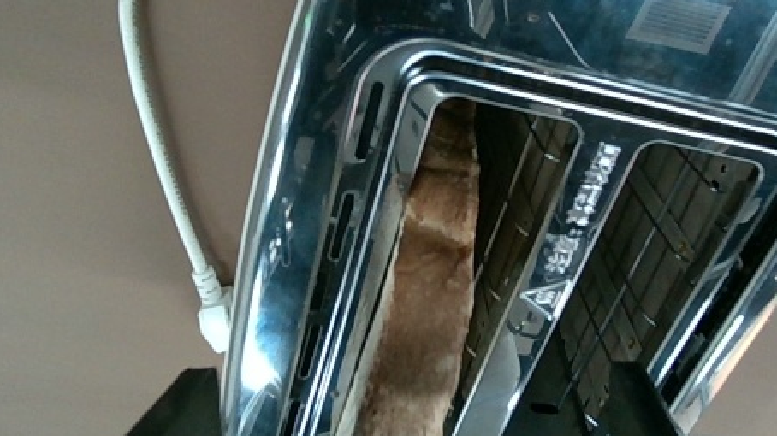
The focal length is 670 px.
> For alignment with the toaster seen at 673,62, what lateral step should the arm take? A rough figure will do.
Best guess: 2 in right.
